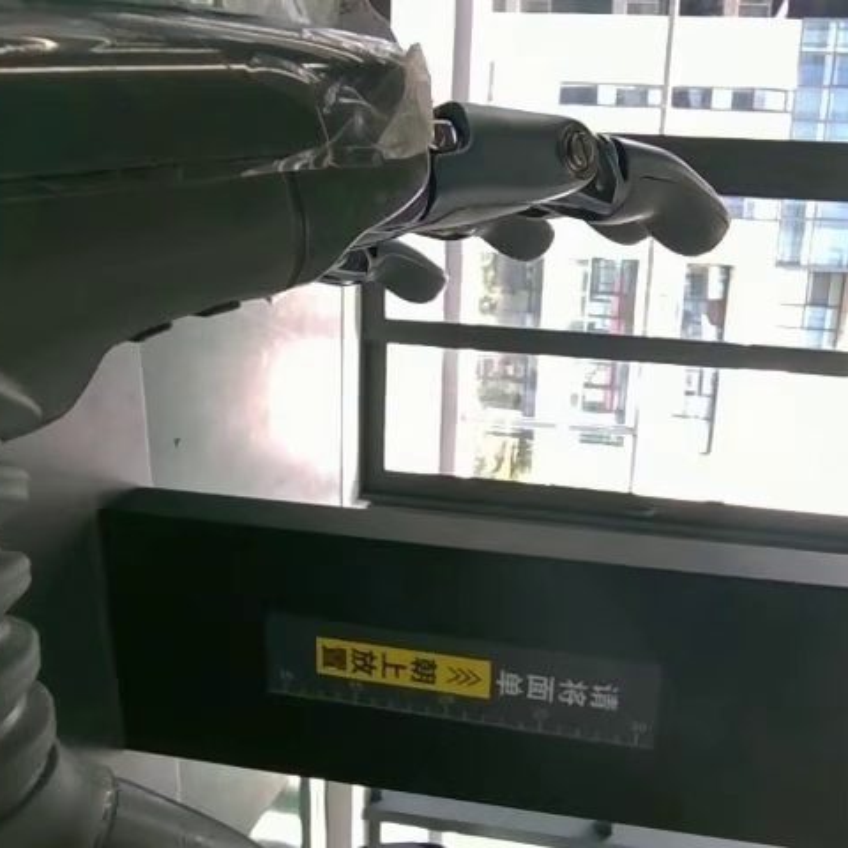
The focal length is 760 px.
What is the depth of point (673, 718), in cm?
33.1
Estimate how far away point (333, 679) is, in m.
0.354
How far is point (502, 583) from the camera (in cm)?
33.0
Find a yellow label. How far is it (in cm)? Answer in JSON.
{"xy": [373, 663], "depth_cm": 34.8}
